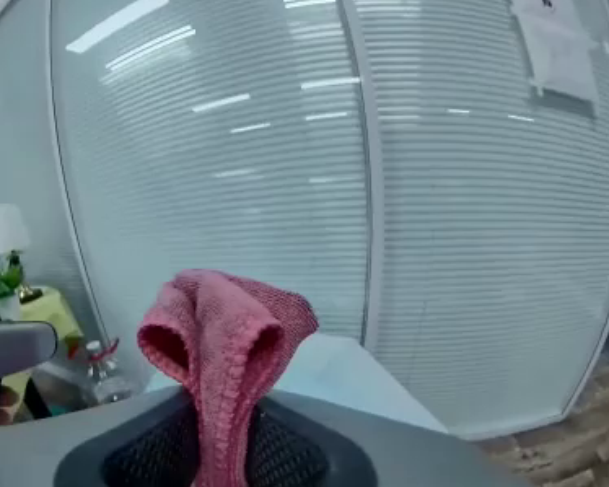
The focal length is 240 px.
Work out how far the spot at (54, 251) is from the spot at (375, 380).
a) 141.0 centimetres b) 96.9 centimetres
a)
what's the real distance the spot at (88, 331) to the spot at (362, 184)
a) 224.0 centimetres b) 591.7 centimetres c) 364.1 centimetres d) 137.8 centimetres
d)
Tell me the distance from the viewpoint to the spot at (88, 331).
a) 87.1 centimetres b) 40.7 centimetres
a)
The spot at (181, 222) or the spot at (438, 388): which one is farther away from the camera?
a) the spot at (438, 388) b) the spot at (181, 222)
a)
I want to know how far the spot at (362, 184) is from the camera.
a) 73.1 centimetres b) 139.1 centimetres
a)
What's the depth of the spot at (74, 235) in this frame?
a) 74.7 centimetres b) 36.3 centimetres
a)
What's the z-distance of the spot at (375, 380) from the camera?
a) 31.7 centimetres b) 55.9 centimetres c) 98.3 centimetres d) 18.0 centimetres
b)
